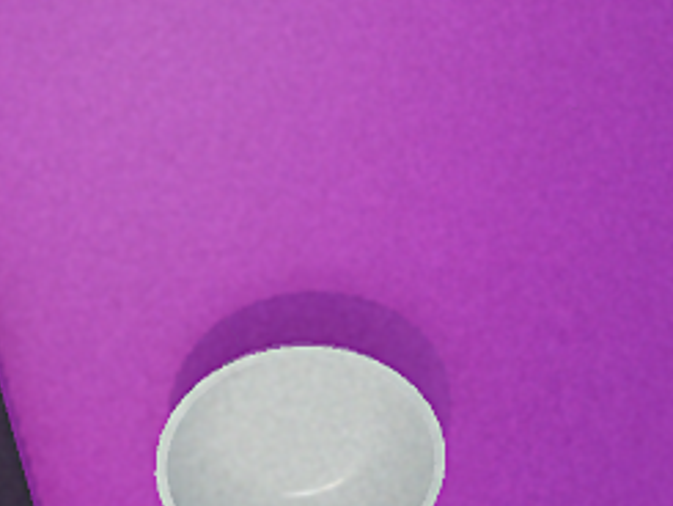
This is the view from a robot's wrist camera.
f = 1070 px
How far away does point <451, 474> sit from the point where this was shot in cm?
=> 34.1 cm
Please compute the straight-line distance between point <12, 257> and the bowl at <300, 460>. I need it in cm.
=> 10.7 cm
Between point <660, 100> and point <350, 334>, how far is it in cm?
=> 10.6 cm
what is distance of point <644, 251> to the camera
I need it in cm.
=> 31.0 cm
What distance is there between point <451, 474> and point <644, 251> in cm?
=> 9.1 cm
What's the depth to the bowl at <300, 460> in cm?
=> 32.7 cm
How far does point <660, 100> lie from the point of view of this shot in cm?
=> 28.9 cm
